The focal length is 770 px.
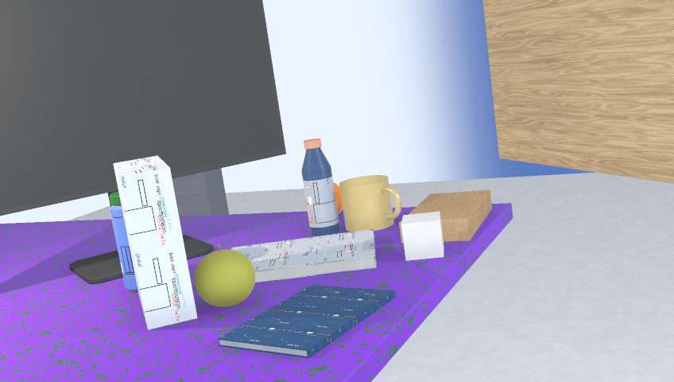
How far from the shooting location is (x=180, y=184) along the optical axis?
2607 millimetres

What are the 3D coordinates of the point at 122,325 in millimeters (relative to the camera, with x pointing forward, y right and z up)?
(1000, -280, -175)

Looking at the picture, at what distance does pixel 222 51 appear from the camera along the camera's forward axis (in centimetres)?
138.1

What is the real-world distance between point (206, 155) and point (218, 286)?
1.489ft

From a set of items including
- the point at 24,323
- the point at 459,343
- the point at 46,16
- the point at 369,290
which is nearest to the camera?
the point at 369,290

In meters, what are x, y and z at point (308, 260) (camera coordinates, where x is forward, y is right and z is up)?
(1.113, -0.041, -0.101)

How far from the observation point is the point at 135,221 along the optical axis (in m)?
0.942

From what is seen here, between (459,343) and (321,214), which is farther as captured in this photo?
(459,343)

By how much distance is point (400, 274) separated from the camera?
3.421ft

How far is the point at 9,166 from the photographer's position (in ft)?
3.972

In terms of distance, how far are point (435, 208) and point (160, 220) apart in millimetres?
484

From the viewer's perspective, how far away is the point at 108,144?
128.9 cm

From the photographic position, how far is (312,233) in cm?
133.8

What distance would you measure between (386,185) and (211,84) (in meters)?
0.365

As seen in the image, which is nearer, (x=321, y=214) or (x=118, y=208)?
(x=118, y=208)

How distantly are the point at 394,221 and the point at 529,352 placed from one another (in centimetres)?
150.3

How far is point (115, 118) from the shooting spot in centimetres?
129.2
